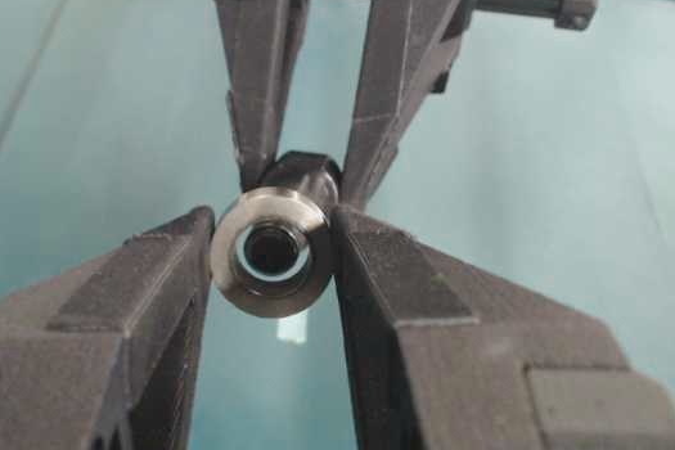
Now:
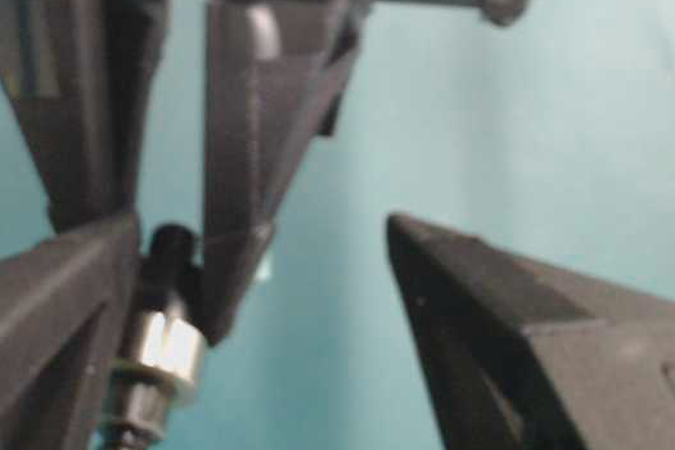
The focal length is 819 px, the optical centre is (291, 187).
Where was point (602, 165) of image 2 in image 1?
[617, 235]
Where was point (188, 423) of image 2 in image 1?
[250, 399]
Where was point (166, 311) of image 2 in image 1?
[315, 178]
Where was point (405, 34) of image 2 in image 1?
[446, 117]
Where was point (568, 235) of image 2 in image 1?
[590, 287]
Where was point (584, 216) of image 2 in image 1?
[603, 274]
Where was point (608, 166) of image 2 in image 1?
[623, 237]
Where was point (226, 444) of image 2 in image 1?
[284, 420]
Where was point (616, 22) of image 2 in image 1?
[625, 130]
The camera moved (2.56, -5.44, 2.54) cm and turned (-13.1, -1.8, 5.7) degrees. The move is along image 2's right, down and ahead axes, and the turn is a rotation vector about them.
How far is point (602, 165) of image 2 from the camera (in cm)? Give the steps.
Same point in image 1: (617, 235)
Lens distortion: small
Without the rotation = (617, 235) rotated by (13.1, 1.8, -5.7) degrees = (647, 11)
Parallax in y = 11 − 165 = -154 px
Pixels from centre = 11 − 187 = -176 px
Depth = (focal length × move down − pixels from centre × move ahead) / parallax = (819 × (-5.44) − (-176) × 2.54) / (-154) = (-4455.36 − (-447.04)) / (-154) = -4008.32 / (-154) = 26.0 cm
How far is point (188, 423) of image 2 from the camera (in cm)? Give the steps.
Same point in image 1: (250, 399)
Lens distortion: small
Without the rotation = (250, 399) rotated by (13.1, 1.8, -5.7) degrees = (288, 209)
Parallax in y = 209 − 423 = -214 px
Pixels from centre = 209 − 187 = 22 px
Depth = (focal length × move down − pixels from centre × move ahead) / parallax = (819 × (-5.44) − 22 × 2.54) / (-214) = (-4455.36 − 55.88) / (-214) = -4511.24 / (-214) = 21.1 cm
